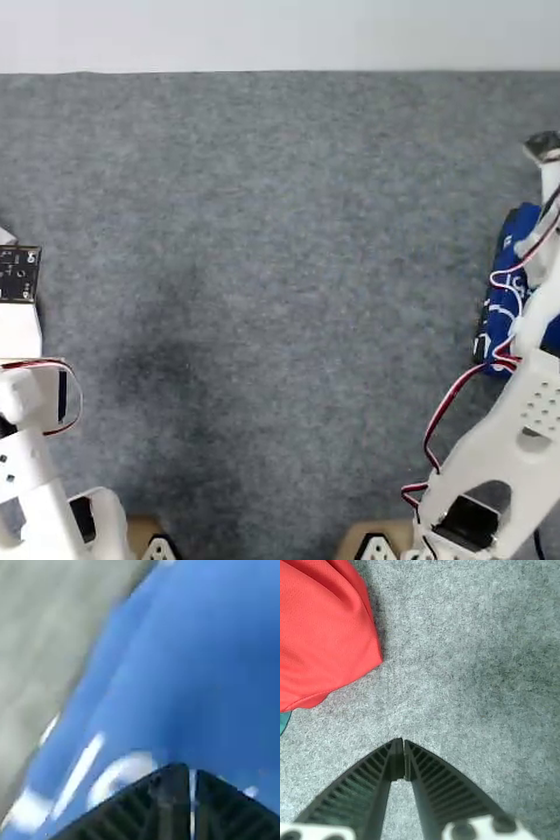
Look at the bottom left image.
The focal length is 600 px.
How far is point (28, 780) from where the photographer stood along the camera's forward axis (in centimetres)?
16.8

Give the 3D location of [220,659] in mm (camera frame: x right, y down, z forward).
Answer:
(20, -10, 147)

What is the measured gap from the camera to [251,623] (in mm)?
143

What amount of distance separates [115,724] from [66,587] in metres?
0.036

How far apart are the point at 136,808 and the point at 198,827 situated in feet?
0.042

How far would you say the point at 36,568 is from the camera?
0.149 m

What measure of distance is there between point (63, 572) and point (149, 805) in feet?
0.205

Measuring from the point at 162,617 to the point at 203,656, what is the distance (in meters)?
0.014

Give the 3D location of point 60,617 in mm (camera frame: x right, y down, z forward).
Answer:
(-19, -20, 153)

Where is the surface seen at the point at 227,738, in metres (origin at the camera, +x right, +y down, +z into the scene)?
(0.022, 0.010, 0.154)

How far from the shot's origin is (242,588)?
0.141 metres

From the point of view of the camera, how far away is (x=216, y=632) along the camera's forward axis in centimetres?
14.5

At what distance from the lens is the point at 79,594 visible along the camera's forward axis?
0.151 meters

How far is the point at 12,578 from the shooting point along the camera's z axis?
0.151 meters

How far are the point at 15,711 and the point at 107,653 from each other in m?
0.029

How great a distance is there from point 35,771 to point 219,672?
57 mm

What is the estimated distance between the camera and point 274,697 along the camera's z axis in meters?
0.149

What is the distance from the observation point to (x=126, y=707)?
0.504 ft
